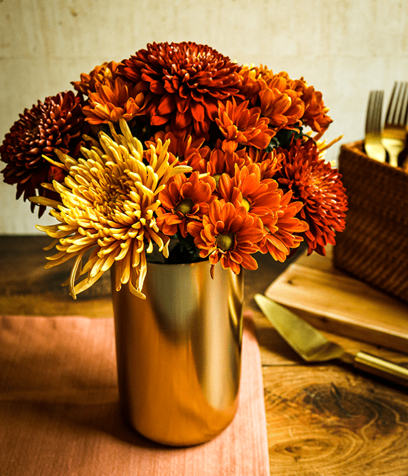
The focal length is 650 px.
Along the camera's viewing axis, point 316,225 is 51.2 centimeters out.
Along the camera's viewing axis, the cylindrical brass vase near 180,352 is 56.7 centimeters out.
Along the camera's viewing axis, the dark red chrysanthemum near 183,82 is 48.9 centimeters out.
Along the camera's viewing axis, the gold fork near 374,127 is 85.3 centimeters out.
Along the camera's viewing axis, the yellow spider chrysanthemum near 110,209 is 48.2 centimeters out.
Along the camera's viewing axis, point 90,398 is 66.4 centimeters out.
